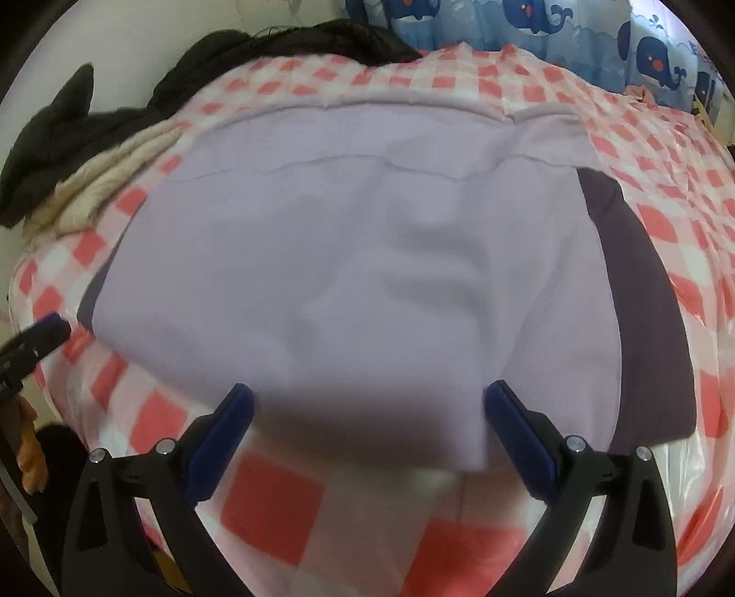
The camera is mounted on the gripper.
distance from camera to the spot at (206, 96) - 19 inches.
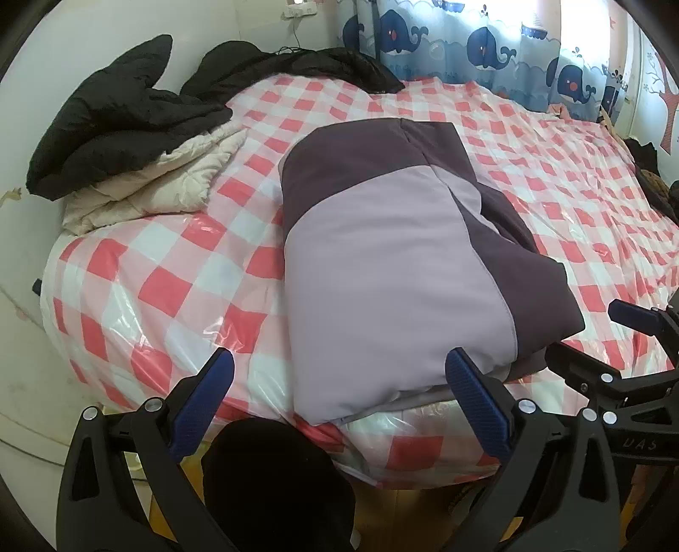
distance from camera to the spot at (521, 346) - 6 inches.
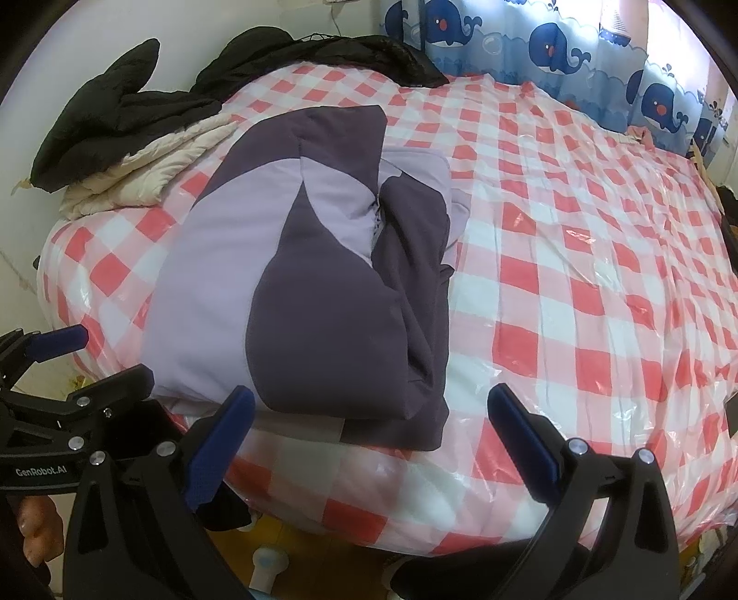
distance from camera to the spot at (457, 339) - 11 inches.
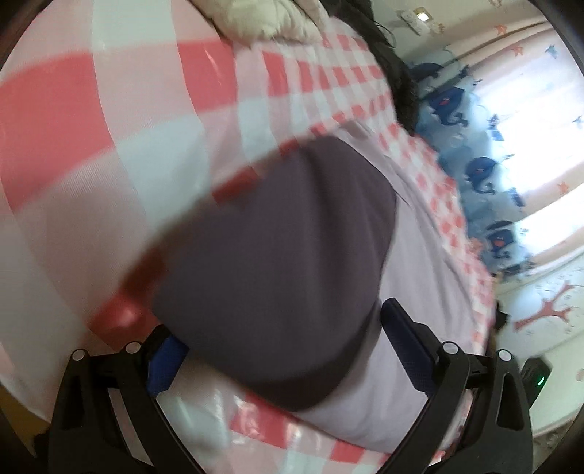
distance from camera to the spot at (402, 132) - 27 inches.
